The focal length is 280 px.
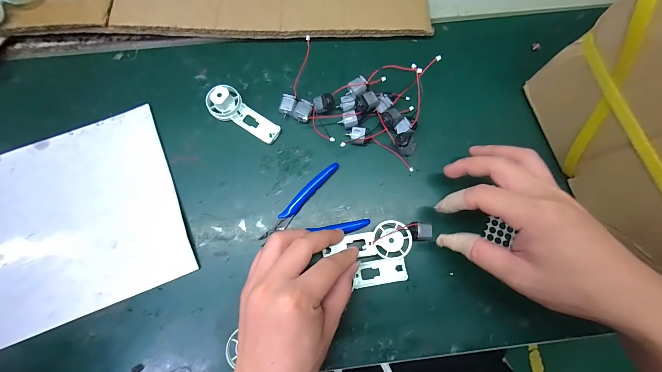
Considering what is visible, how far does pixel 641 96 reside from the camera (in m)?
0.236

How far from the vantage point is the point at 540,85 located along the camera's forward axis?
33.1cm

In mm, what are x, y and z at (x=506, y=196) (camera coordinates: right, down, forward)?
(142, 8, 230)

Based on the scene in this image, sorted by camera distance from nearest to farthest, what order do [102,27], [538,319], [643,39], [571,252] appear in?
1. [571,252]
2. [643,39]
3. [538,319]
4. [102,27]

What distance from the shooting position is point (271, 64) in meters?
0.362

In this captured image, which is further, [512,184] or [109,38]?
[109,38]

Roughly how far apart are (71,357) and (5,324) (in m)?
0.082

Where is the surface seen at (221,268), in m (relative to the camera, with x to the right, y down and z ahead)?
(-0.121, 0.091, 0.312)

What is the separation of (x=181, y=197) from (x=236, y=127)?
4.02 inches

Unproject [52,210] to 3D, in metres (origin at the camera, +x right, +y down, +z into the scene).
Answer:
(-0.308, 0.027, 0.312)

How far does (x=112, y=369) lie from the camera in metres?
0.287

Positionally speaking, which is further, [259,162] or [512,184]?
[259,162]

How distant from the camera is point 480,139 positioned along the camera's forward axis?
0.344 meters

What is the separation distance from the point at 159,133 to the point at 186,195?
0.084m

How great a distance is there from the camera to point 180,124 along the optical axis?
13.45 inches

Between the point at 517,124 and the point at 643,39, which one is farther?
the point at 517,124

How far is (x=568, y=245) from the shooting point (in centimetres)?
20.0

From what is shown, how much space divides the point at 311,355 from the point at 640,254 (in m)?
0.322

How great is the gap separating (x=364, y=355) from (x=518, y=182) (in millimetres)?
226

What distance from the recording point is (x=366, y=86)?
32.6 centimetres

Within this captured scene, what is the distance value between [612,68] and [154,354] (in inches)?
20.31

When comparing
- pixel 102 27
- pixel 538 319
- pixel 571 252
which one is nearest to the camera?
pixel 571 252

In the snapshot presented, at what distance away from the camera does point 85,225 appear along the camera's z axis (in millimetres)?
312
